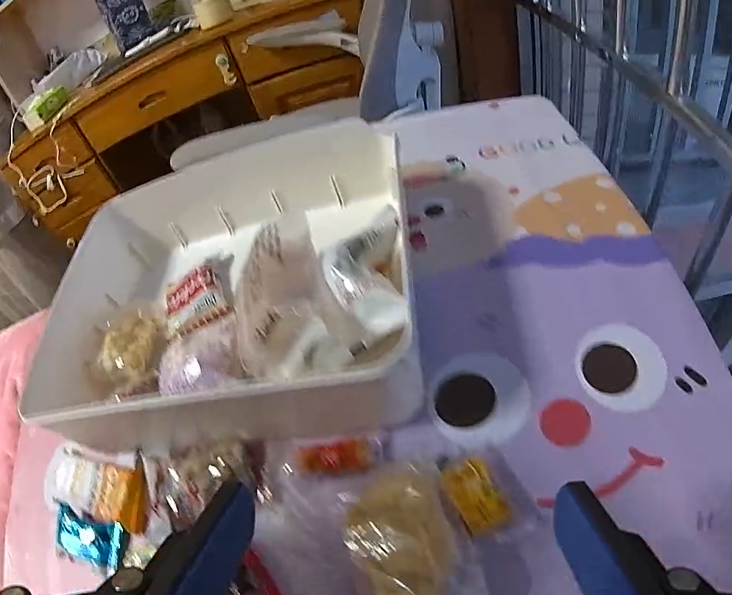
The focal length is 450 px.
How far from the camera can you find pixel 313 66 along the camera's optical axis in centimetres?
103.4

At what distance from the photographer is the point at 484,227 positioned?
14.54 inches

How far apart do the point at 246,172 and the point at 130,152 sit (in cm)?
115.8

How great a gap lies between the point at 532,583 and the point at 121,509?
28.6 cm

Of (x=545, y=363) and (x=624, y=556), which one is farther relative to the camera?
(x=545, y=363)

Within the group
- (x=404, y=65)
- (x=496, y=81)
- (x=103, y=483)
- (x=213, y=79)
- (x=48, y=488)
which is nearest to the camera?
(x=103, y=483)

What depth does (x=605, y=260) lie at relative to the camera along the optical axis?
0.319 metres

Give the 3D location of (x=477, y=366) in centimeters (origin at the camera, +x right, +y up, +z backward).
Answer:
(7.4, -4.5, -29.2)

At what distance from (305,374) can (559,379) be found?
16.2cm

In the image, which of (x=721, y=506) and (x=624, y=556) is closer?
(x=624, y=556)

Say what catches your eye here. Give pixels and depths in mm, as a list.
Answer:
- white bin (85, 314): 369 mm
- table (586, 299): 303 mm

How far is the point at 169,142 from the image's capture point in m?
1.485

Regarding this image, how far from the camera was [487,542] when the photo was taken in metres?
0.221

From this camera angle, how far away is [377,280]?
11.24 inches

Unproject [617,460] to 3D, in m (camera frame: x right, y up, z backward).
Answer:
(0.151, -0.094, -0.228)

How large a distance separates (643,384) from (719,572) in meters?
0.135

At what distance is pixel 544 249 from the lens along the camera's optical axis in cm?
34.0

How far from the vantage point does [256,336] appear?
0.275m
